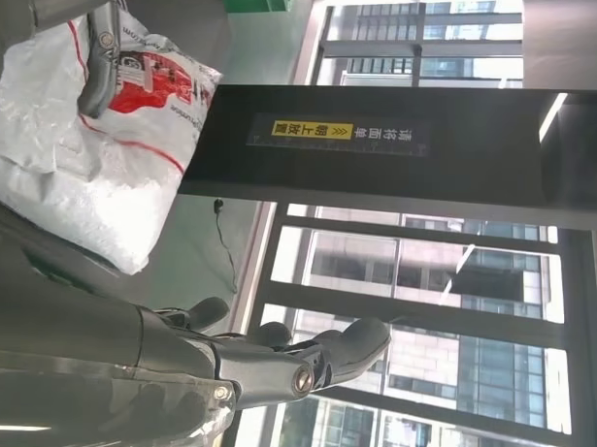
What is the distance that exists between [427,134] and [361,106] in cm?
8.1

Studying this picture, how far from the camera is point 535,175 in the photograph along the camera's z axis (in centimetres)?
40.3

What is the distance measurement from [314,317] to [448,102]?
10.356ft

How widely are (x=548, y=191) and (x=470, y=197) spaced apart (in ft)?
0.223

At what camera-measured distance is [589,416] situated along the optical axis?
248.0cm

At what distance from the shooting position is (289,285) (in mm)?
3608

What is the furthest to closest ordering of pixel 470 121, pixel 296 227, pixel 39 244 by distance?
pixel 296 227 → pixel 470 121 → pixel 39 244

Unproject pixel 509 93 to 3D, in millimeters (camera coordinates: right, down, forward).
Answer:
(219, -136, 445)

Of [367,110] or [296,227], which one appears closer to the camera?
[367,110]

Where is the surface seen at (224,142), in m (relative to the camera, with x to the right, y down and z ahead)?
(-0.087, -0.096, 0.487)

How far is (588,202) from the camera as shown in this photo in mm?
385

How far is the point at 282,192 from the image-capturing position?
1.497ft

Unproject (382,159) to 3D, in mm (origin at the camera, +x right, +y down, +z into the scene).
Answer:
(87, -67, 442)

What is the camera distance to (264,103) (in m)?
0.504

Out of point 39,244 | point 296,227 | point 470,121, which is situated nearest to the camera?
point 39,244

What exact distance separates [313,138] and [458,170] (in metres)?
0.156

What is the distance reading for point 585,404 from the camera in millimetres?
2515

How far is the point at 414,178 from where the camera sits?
1.395 ft

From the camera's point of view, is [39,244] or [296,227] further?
[296,227]

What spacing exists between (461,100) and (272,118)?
208 mm

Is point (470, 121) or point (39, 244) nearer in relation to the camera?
point (39, 244)

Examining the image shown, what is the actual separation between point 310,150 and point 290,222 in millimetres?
3388

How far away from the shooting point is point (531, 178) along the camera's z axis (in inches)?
15.86
